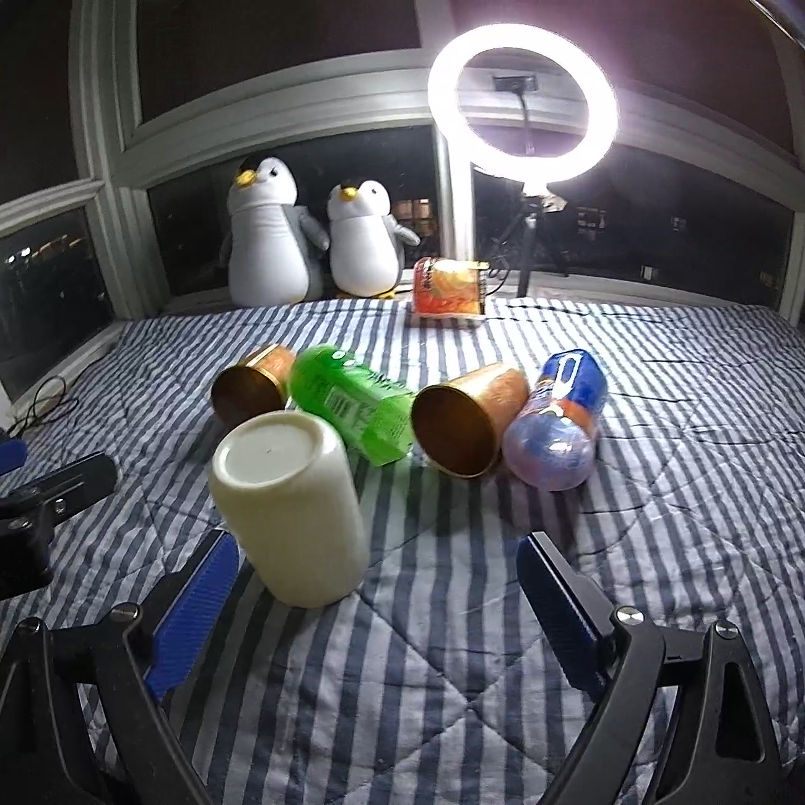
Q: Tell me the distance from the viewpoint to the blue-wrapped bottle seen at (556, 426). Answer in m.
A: 0.235 meters.
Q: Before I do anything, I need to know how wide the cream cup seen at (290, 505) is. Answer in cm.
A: 6.8 centimeters.
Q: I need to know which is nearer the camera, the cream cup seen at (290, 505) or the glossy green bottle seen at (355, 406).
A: The cream cup.
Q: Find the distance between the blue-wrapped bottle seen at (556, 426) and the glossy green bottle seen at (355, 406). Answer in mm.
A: 144 millimeters.
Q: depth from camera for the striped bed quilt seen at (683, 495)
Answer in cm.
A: 23.2 centimeters.
